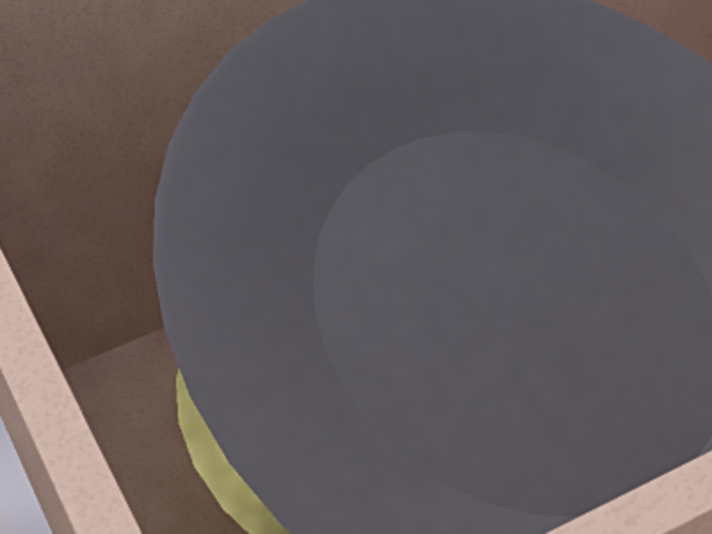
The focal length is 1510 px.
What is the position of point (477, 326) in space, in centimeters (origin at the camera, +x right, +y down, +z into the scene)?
(3.3, 1.6, 40.5)

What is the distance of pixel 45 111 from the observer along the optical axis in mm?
491

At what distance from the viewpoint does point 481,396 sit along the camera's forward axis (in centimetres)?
39.4

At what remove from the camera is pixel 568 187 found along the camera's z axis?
1.444 ft

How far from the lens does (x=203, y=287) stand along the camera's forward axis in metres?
0.372

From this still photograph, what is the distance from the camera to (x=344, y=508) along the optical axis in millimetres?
353

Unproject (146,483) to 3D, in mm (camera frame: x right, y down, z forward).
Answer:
(-73, 75, 526)

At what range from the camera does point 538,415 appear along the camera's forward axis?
15.57 inches

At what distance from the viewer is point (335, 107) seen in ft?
1.387

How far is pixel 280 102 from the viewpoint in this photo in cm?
41.2

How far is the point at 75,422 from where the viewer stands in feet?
0.866
